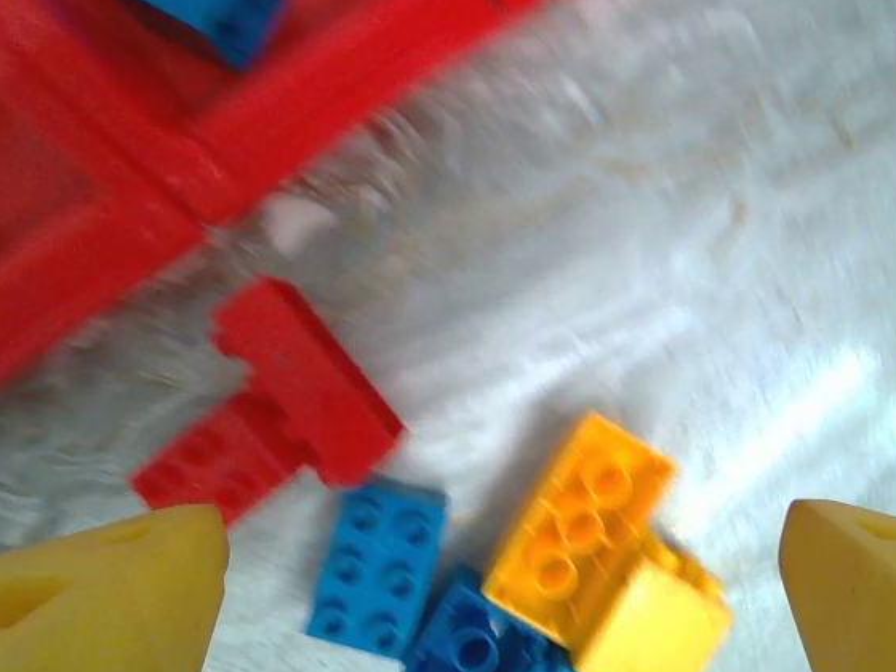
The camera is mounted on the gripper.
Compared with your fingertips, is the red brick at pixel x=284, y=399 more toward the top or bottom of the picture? Top.
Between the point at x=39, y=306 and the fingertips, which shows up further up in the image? The point at x=39, y=306.
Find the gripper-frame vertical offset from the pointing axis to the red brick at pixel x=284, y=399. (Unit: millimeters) Down: 29 mm.
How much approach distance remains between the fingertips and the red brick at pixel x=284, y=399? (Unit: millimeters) 78 mm.
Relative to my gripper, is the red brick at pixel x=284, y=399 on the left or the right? Left.
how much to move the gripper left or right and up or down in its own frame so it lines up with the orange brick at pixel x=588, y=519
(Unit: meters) Right: 0.027 m and down: 0.069 m.
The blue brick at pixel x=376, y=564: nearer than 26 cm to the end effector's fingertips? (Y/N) Y.
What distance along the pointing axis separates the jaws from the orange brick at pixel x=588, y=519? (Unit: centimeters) 7.5 cm.
